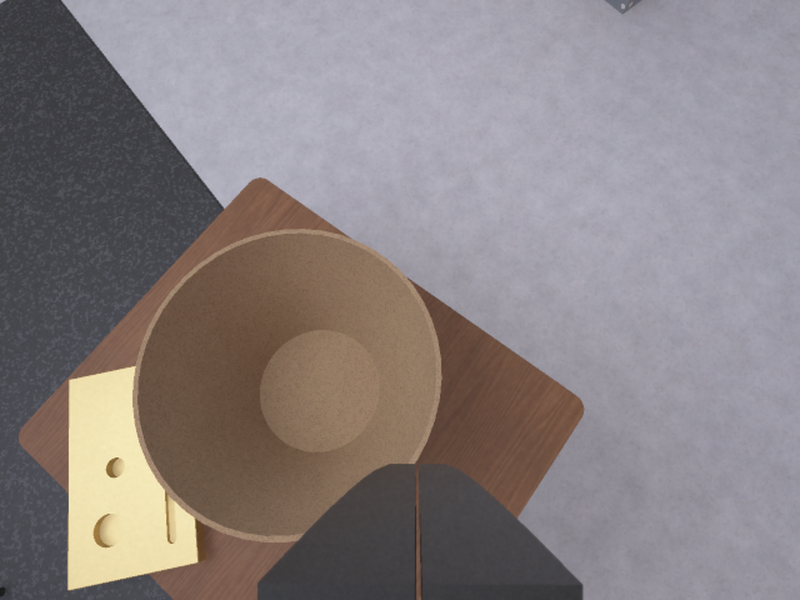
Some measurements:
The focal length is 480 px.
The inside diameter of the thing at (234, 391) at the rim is 0.17 m.
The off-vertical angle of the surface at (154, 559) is 90°.
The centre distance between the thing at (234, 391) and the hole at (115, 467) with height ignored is 0.16 m.
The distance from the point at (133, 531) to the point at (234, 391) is 0.12 m.
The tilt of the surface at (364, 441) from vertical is 27°.
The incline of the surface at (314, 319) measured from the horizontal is 63°.
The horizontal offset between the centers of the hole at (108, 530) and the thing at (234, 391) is 0.17 m.
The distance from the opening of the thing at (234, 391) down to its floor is 0.09 m.
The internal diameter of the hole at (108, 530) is 0.02 m.
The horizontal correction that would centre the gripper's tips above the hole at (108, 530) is 0.23 m.
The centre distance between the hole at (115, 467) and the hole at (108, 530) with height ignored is 0.04 m.
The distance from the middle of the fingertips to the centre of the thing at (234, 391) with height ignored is 0.09 m.
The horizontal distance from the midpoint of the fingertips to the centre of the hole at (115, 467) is 0.22 m.
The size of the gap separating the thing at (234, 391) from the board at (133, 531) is 0.04 m.
